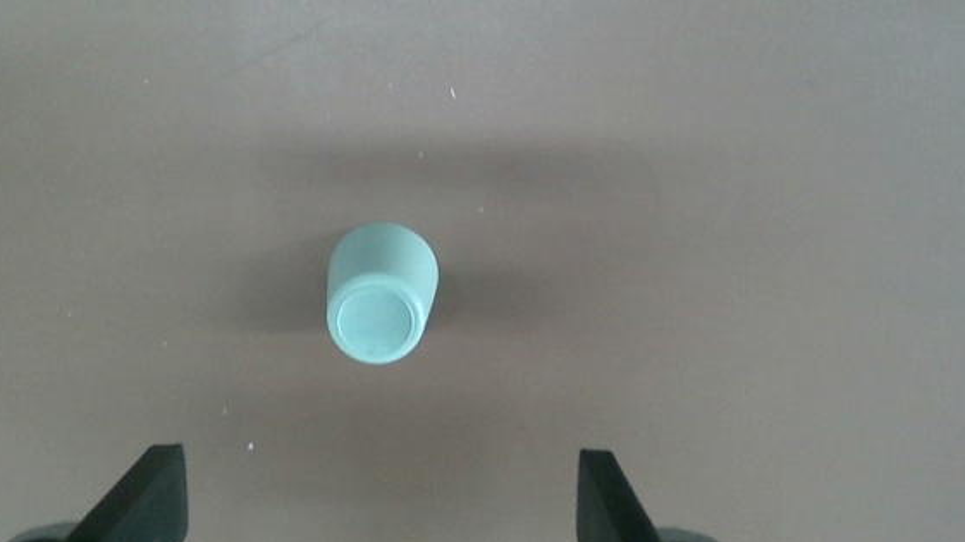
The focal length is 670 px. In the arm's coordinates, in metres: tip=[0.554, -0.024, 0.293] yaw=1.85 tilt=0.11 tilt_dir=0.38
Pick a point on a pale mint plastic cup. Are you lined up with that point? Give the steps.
Pale mint plastic cup: pixel (384, 271)
Where the gripper would land: (407, 213)
Error right in the picture ≈ -0.013 m
Error up in the picture ≈ -0.019 m
Picture right, in the arm's axes = (cos(yaw), sin(yaw)) = (cos(1.85), sin(1.85)) = (-0.276, 0.961)
Picture up, in the arm's axes = (-sin(yaw), cos(yaw)) = (-0.961, -0.276)
Move = error right · picture right + error up · picture up = -0.013 · (-0.276, 0.961) + (-0.019) · (-0.961, -0.276) = (0.022, -0.007) m
New position = tip + move = (0.554, -0.024) + (0.022, -0.007) = (0.576, -0.031) m
Distance to move = √(0.022² + (-0.007)²) = 0.023 m
Lined up (within 0.02 m)? 0.023 ≥ 0.02, so no
